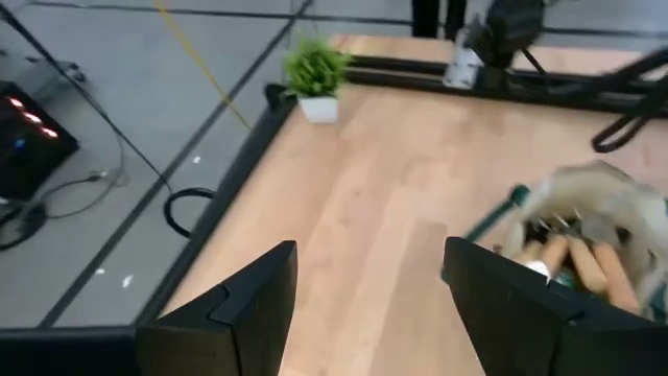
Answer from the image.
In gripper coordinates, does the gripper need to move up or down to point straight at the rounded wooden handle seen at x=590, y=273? Down
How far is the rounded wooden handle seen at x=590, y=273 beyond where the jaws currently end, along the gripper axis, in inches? About 5.9in
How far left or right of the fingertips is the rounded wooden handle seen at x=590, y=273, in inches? Right by 8.2in
